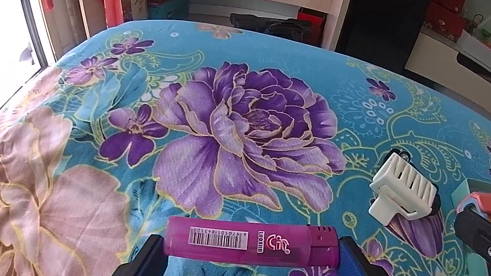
**Does a 40 millimeters opening suffice to grasp the magenta lighter at [252, 242] across its width?**
Yes

**Please tell me the depth of the flowered bedspread at [33, 208] as seen from the camera. Report lengths in mm. Tell me briefly.**
Around 164 millimeters.

